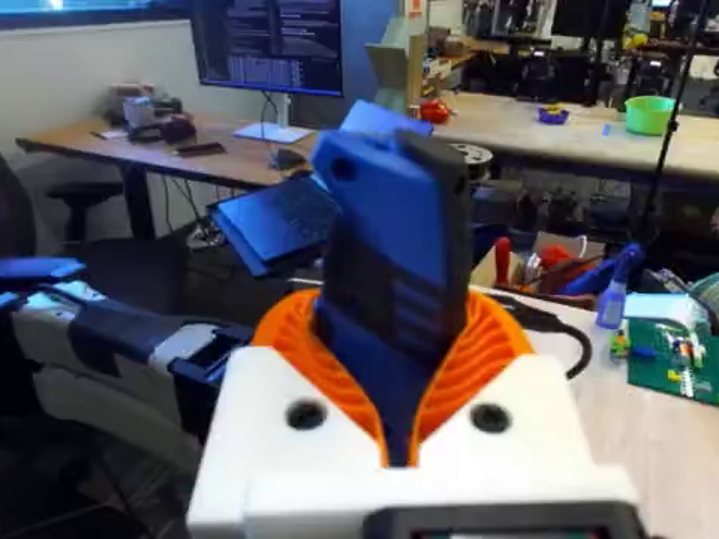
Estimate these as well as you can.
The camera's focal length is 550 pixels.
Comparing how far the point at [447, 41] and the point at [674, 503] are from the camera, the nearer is the point at [674, 503].
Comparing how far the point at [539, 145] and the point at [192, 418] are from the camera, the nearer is the point at [192, 418].
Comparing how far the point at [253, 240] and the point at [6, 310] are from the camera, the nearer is the point at [6, 310].
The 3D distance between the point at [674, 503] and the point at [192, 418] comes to 489 millimeters.
